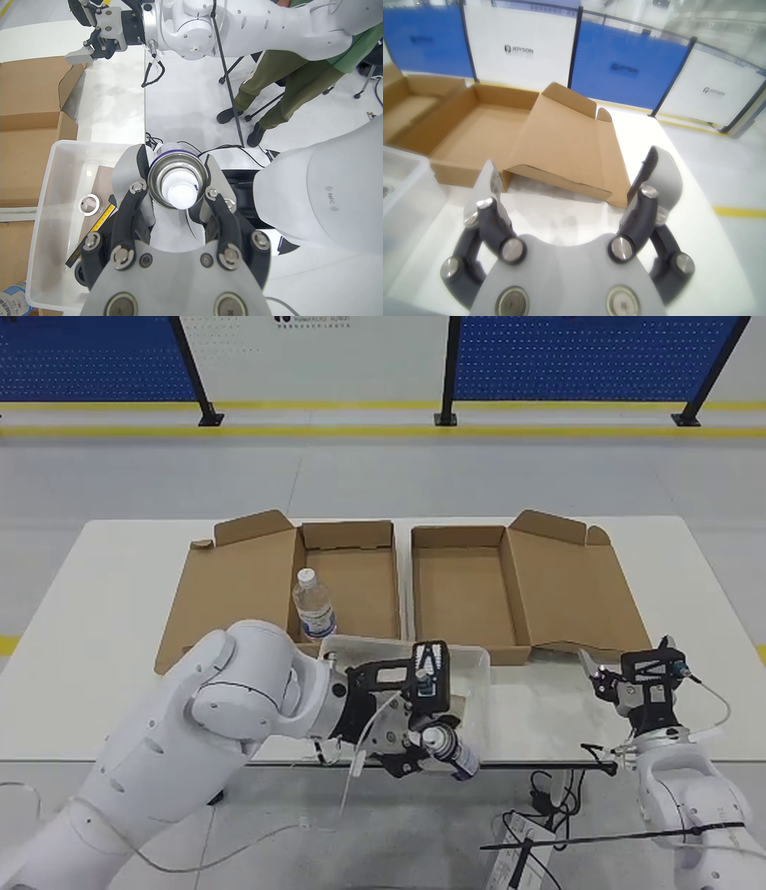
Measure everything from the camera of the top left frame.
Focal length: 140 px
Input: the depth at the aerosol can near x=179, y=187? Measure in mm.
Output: Approx. 90 millimeters.
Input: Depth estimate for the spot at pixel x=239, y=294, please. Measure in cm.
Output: Approx. 4.9 centimeters.
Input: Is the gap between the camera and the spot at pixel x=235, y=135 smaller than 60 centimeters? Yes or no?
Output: No.
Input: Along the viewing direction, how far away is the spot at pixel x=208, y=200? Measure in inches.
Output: Approx. 3.6 inches.
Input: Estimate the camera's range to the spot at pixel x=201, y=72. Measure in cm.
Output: Approx. 141.3 centimeters.
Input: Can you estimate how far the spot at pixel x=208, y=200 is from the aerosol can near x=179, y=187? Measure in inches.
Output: Approx. 0.8 inches.
